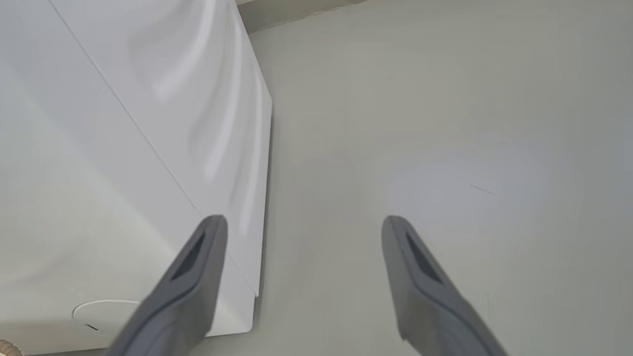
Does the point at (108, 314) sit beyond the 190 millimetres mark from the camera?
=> yes
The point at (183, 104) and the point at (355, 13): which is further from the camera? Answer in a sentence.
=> Comparing the point at (355, 13) and the point at (183, 104), the more distant object is the point at (355, 13).
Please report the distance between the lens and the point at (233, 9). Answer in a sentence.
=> The point at (233, 9) appears at a camera distance of 496 millimetres.
